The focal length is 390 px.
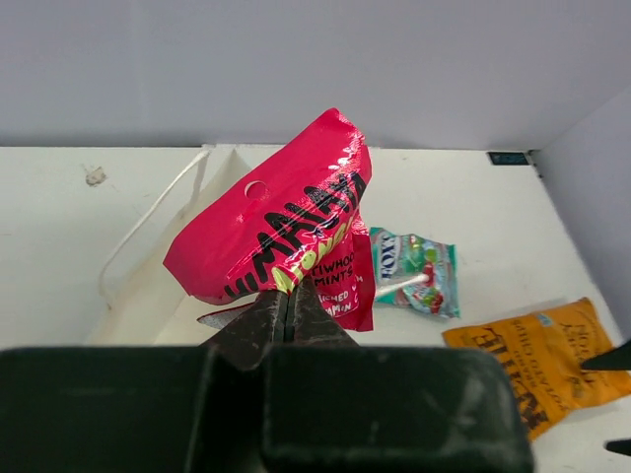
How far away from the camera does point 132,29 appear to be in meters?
0.41

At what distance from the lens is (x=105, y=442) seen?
29mm

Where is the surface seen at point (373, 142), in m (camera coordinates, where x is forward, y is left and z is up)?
(0.696, -0.117, 0.176)

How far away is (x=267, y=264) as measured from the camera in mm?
124

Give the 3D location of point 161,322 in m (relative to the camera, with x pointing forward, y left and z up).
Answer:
(0.454, 0.173, -0.097)

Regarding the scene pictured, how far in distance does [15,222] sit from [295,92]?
1.301 ft

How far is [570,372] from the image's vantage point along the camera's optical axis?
56.1 centimetres

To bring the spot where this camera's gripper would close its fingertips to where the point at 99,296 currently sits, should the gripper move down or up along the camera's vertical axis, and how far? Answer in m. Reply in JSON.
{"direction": "down", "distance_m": 0.051}

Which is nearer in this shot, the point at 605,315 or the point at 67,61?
the point at 67,61

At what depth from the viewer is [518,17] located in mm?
502

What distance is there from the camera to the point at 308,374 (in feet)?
0.11

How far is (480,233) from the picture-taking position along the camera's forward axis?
693 mm

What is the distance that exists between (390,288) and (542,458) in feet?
1.06

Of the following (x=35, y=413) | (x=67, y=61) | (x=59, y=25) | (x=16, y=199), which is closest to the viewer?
(x=35, y=413)

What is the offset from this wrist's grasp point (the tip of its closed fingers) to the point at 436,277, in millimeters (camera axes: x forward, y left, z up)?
(438, -200, -40)

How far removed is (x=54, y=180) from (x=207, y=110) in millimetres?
222

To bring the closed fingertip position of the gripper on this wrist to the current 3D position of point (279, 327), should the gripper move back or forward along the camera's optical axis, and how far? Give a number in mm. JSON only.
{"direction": "back", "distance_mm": 56}

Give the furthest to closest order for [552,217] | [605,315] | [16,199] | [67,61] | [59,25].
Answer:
1. [552,217]
2. [605,315]
3. [16,199]
4. [67,61]
5. [59,25]

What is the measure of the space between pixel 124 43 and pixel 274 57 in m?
0.17

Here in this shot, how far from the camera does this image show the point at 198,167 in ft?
1.88

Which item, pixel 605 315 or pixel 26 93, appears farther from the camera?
pixel 605 315

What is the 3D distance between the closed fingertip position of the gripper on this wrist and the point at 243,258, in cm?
3.1

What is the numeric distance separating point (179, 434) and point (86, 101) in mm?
555

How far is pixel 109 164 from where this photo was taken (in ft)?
1.76

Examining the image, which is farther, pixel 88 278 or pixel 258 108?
pixel 258 108

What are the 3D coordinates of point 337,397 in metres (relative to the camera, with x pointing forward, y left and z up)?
(0.031, -0.002, -0.013)

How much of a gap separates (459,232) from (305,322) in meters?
0.64
